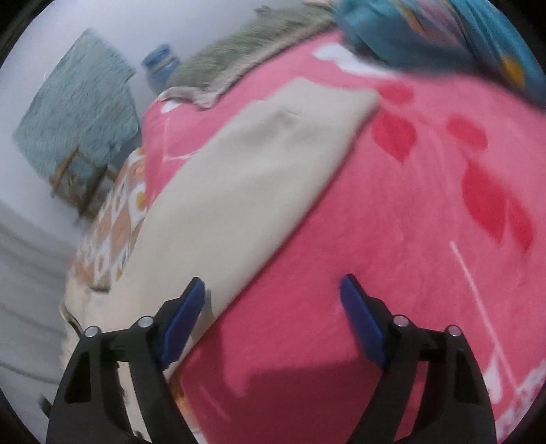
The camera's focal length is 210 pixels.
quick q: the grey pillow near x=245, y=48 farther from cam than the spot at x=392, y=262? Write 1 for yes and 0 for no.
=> 1
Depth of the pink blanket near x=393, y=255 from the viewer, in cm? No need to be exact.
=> 10 cm
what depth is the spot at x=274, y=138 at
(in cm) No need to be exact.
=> 16 cm
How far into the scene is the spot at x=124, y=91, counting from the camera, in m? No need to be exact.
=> 1.13 m
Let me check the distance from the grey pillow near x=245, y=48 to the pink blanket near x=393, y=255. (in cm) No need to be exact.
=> 42 cm
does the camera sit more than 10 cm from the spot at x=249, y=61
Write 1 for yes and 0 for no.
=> 1
